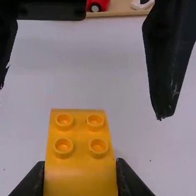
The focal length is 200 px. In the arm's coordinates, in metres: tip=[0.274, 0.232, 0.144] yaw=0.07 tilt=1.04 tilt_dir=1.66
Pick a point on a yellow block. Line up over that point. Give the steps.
Yellow block: pixel (80, 189)
Spot straight below the gripper: (81, 170)
Offset right in the picture ≈ 0.000 m
Offset up in the picture ≈ -0.010 m
Picture right, in the arm's axes = (cos(yaw), sin(yaw)) = (cos(0.07), sin(0.07)) = (0.998, 0.070)
Picture up, in the arm's axes = (-sin(yaw), cos(yaw)) = (-0.070, 0.998)
Move = offset right × picture right + offset up × picture up = 0.000 × (0.998, 0.070) + (-0.010) × (-0.070, 0.998) = (0.001, -0.010) m
Goal = tip + move = (0.274, 0.232) + (0.001, -0.010) = (0.275, 0.222) m
Length of the move = √(0.001² + (-0.010)²) = 0.010 m
Already lined up (within 0.02 m)? 0.010 < 0.02, so yes
